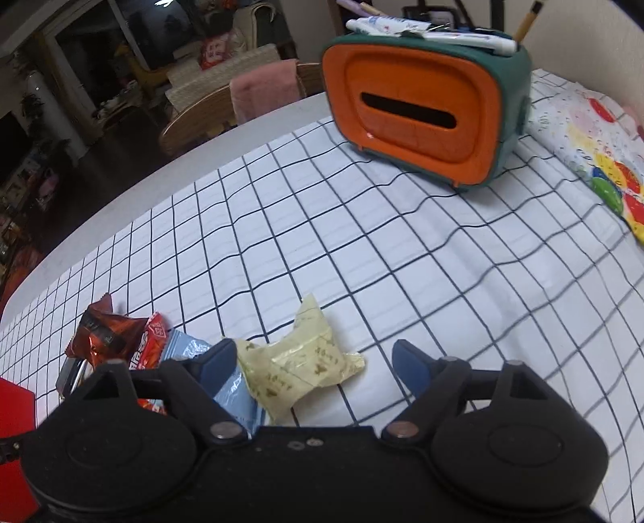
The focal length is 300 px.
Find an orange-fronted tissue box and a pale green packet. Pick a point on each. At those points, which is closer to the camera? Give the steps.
Orange-fronted tissue box: pixel (419, 113), depth ≈ 22.4 cm
Pale green packet: pixel (300, 362), depth ≈ 17.3 cm
Compare the depths: 17.3 < 22.4
Closer to the camera: pale green packet
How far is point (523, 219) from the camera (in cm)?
23.2
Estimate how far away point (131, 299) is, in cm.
29.7
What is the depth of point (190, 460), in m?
0.044
